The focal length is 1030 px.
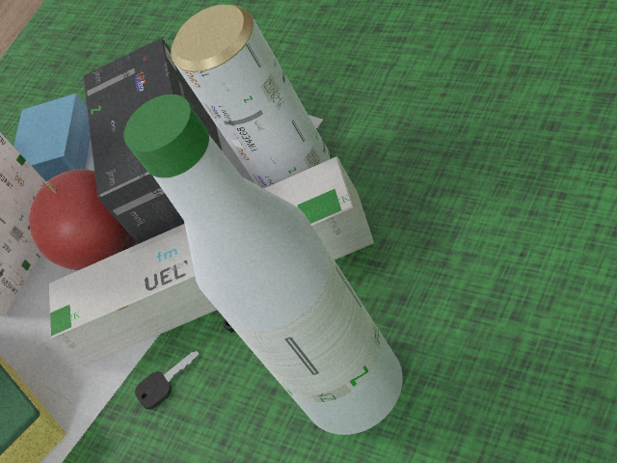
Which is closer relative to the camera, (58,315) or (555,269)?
(555,269)

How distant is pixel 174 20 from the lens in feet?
2.795

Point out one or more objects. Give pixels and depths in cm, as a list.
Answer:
- bottle (269, 274): 45.6 cm
- block (54, 136): 77.5 cm

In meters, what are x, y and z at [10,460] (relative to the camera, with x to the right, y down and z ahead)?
(-0.179, 0.137, 0.616)

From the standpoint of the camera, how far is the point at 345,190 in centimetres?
61.6

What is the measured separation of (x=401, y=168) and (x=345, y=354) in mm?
186

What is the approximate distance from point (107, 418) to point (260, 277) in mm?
228

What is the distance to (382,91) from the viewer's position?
0.711 metres

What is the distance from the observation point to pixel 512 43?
0.690 metres

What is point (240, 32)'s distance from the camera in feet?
1.922

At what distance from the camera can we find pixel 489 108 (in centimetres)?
66.4

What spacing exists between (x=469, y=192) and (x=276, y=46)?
0.227m

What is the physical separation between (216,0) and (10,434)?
1.322ft

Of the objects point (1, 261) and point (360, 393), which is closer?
point (360, 393)

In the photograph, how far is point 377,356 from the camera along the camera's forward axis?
21.19 inches

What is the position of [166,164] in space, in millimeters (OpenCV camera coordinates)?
(-57, -27, 410)

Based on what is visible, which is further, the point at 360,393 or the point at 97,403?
the point at 97,403

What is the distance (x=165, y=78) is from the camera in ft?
2.222
